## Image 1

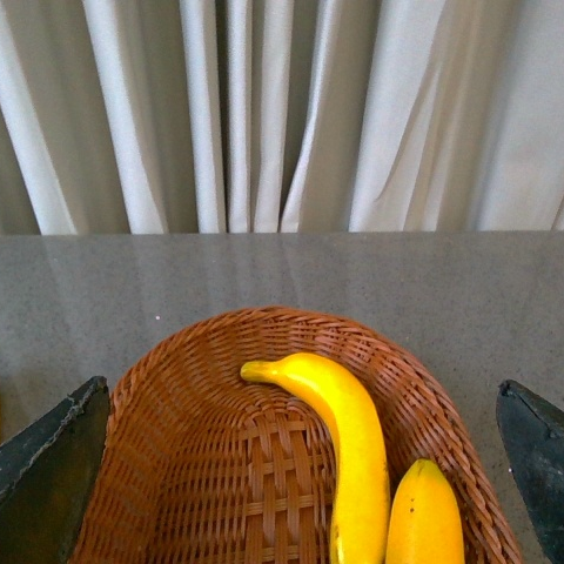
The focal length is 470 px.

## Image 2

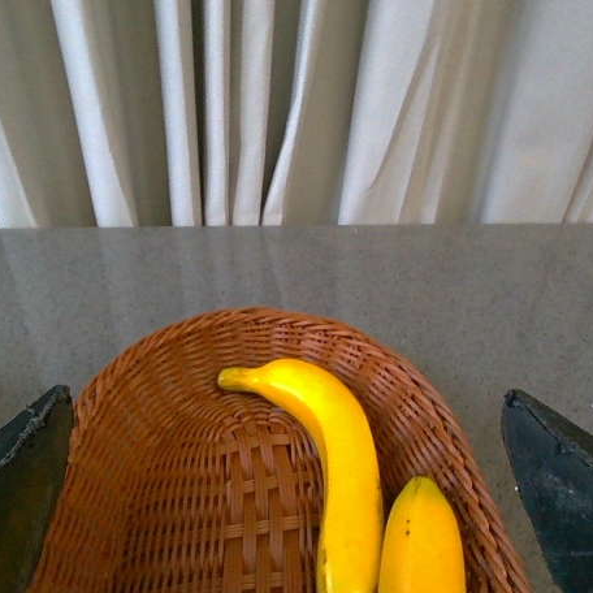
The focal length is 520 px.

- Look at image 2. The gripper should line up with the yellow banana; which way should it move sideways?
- Right
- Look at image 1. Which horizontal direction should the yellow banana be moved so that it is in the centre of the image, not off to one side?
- Left
